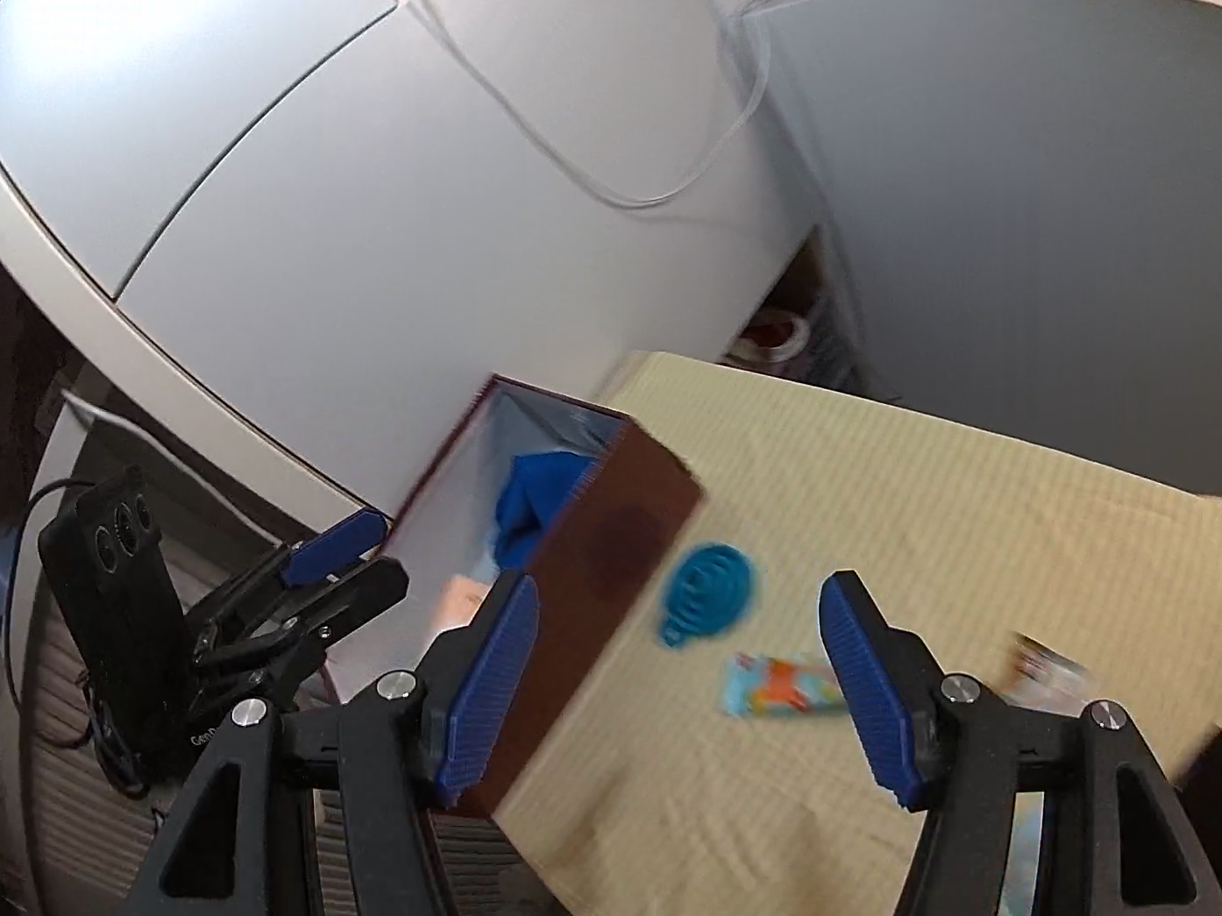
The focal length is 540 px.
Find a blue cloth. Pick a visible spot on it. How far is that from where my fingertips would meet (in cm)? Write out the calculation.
Where the fingertips would meet: pixel (681, 584), depth ≈ 12.9 cm
Blue cloth: pixel (535, 506), depth ≈ 38.5 cm
Forward = object depth − fingertip depth = 38.5 − 12.9 = 25.6 cm
Right of the fingertips ≈ -10.5 cm
Down from the fingertips ≈ 1.5 cm
Distance = √(forward² + right² + down²) = √(25.6² + (-10.5)² + 1.5²) = 27.7 cm
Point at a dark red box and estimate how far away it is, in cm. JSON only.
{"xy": [622, 541], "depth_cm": 32.9}
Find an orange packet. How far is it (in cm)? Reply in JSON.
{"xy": [465, 593], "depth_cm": 31.2}
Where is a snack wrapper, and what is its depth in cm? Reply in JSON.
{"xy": [785, 694], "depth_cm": 26.4}
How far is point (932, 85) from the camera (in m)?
0.416
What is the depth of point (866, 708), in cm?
8.1
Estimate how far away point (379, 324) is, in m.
0.356
